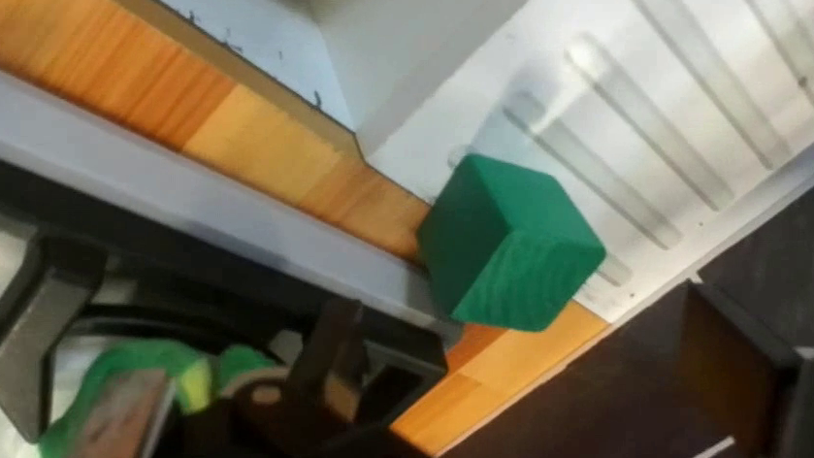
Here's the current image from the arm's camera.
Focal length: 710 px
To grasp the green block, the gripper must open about 3.9 centimetres.
